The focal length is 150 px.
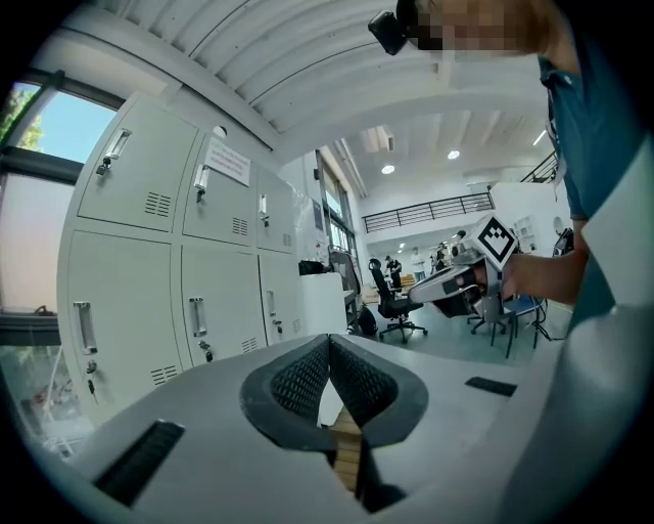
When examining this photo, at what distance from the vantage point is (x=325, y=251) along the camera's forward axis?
2.634 m

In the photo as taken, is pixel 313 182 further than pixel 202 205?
Yes

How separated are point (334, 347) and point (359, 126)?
1990mm

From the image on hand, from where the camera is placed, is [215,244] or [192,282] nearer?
[192,282]

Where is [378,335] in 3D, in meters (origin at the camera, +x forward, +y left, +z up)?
(2.376, -0.853, -1.263)

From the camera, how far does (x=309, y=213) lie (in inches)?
52.51

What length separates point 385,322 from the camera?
278.5 centimetres

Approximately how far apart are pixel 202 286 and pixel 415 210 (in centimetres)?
786.2

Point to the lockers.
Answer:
(194, 266)

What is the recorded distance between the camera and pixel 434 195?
19.779 feet

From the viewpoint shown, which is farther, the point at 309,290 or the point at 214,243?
the point at 309,290

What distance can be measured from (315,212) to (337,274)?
1524mm

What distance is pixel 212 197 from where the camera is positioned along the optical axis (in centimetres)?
44.2

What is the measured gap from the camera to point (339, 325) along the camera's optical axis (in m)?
1.178

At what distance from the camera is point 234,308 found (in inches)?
18.49

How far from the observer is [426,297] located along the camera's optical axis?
21.0 cm

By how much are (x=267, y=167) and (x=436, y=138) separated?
266.80 inches

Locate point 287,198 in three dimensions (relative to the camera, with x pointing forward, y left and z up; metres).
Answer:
(0.896, 0.248, 0.385)
